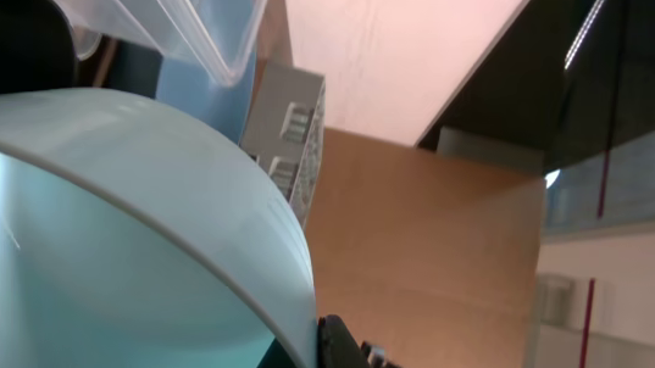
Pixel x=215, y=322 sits 5.8 inches from the camera.
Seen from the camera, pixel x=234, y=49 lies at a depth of 8.0 inches.
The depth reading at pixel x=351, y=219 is 45.8 inches.
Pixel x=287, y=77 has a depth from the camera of 25.4 inches.
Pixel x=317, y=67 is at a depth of 33.8 inches.
